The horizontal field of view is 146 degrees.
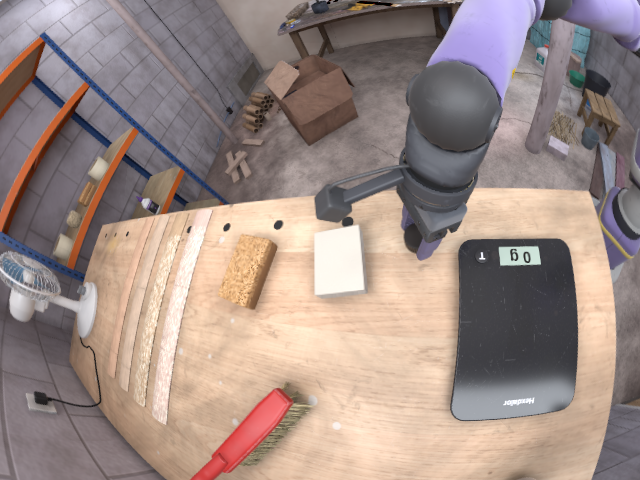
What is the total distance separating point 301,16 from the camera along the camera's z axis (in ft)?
5.110

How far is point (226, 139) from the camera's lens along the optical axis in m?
2.318

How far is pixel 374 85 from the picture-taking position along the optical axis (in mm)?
1864

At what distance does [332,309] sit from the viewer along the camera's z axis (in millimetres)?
325

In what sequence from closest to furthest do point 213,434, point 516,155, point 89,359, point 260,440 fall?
point 260,440
point 213,434
point 89,359
point 516,155

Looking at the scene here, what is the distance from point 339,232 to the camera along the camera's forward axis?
340 millimetres

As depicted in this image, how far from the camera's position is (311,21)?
1.374 m

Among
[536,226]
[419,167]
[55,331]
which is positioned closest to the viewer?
[419,167]

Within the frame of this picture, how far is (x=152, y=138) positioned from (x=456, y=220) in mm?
1579

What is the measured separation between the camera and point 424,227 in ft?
0.716

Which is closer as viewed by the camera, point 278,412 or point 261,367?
point 278,412

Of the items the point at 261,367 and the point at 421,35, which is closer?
the point at 261,367

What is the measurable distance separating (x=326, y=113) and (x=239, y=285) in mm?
1591

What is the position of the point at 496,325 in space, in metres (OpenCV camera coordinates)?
(0.200, 0.097, 0.224)

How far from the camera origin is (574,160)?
971 mm

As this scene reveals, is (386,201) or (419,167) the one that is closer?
(419,167)

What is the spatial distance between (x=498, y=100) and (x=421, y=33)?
3.135 m

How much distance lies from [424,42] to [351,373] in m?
3.073

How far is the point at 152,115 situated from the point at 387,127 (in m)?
1.821

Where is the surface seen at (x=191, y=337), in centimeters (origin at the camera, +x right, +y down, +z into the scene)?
(-23.2, 17.6, 38.9)

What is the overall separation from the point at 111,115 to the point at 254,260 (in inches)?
72.35

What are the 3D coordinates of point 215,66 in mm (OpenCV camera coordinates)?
(-1114, -1849, 2070)

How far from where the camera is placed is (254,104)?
2254 mm
